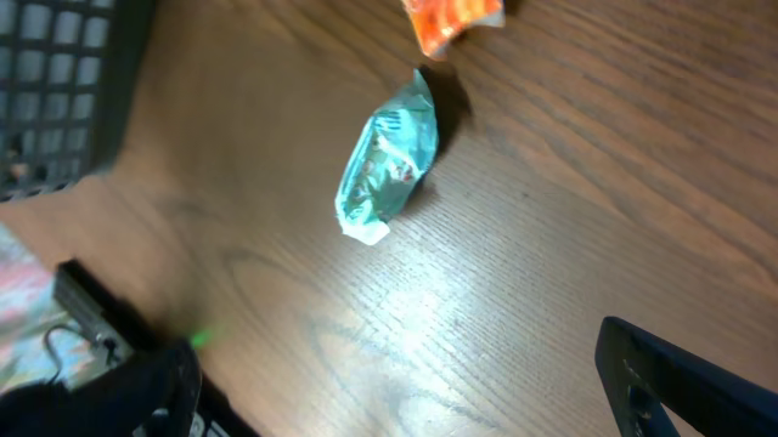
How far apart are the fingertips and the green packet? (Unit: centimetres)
18 cm
